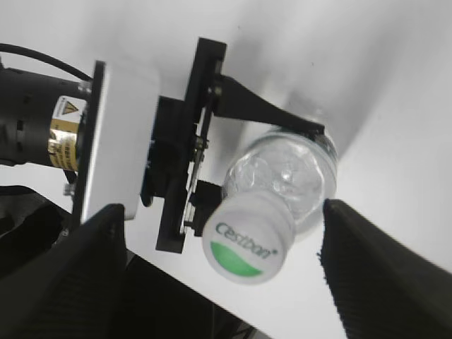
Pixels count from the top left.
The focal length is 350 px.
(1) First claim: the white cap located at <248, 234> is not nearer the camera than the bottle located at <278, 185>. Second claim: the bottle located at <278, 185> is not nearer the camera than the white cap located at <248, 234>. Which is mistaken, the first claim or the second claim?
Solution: The first claim.
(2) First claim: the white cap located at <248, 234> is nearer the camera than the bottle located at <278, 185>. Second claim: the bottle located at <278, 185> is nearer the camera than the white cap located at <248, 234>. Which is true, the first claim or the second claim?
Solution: The first claim.
